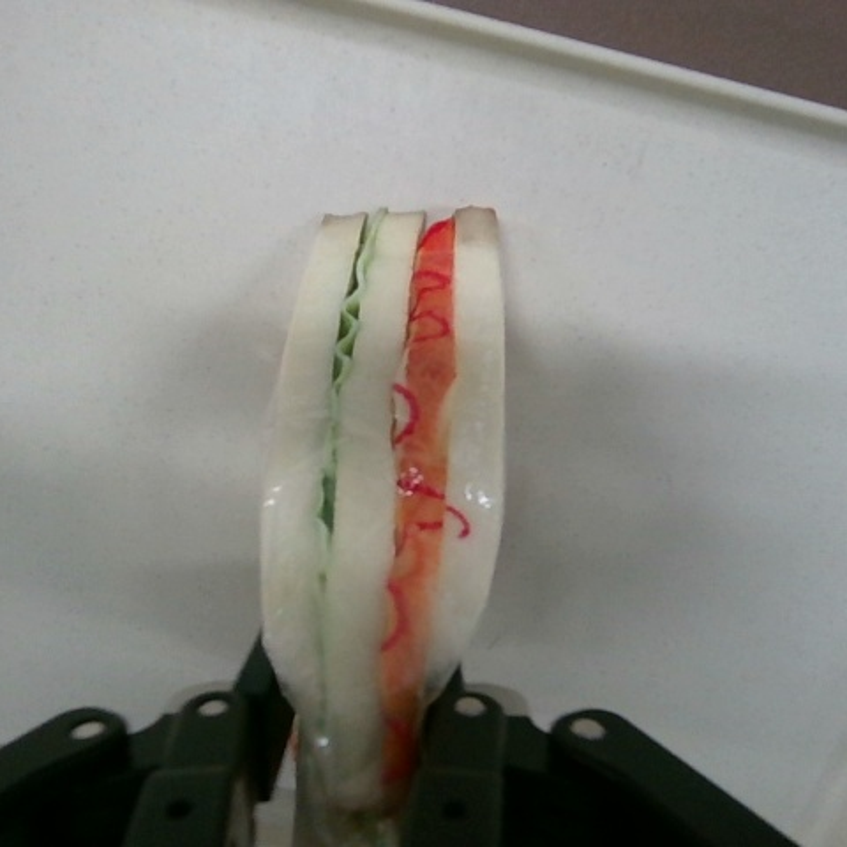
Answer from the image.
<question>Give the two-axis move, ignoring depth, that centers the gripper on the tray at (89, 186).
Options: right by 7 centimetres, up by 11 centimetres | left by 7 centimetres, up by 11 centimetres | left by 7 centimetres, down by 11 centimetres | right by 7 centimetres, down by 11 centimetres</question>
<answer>left by 7 centimetres, up by 11 centimetres</answer>
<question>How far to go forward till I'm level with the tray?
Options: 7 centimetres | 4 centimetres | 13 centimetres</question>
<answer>4 centimetres</answer>
